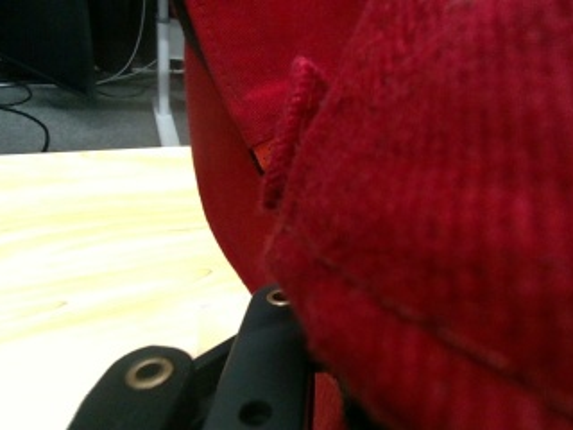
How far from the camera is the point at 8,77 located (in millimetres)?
1645

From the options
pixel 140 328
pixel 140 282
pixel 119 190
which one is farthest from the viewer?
pixel 119 190

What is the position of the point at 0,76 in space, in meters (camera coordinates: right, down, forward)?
(-1.146, -0.560, 1.645)

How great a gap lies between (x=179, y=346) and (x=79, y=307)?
7.3 centimetres

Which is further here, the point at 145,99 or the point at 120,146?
the point at 145,99

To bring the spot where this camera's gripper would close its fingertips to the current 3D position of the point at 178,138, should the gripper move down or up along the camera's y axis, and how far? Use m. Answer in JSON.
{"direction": "up", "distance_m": 0.304}

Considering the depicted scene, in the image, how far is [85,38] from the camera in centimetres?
132.5

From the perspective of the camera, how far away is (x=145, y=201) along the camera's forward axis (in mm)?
357

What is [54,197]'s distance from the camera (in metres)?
0.339

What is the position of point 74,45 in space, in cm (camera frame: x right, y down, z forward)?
(-71.8, -57.6, 136.8)

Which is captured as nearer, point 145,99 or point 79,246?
point 79,246

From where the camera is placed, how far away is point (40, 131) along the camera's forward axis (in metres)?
1.446

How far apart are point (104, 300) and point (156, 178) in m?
0.142

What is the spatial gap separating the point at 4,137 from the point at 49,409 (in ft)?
4.853

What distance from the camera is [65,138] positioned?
1.430m

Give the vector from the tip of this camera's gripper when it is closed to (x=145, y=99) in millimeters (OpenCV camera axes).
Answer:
(-628, -511, 1627)

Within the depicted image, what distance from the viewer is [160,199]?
36.2 centimetres

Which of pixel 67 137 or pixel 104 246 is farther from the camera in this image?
pixel 67 137

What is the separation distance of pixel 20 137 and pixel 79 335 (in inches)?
56.54

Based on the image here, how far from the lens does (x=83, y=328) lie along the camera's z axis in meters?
0.259

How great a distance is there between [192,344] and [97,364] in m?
0.056

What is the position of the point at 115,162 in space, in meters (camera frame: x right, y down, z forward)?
(-0.165, -0.051, 0.389)

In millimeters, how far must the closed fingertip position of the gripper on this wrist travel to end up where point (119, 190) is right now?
302

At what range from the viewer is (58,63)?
1.453 meters

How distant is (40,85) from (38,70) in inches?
5.92

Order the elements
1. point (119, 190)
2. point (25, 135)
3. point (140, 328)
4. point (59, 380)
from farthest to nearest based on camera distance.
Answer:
point (25, 135)
point (119, 190)
point (140, 328)
point (59, 380)
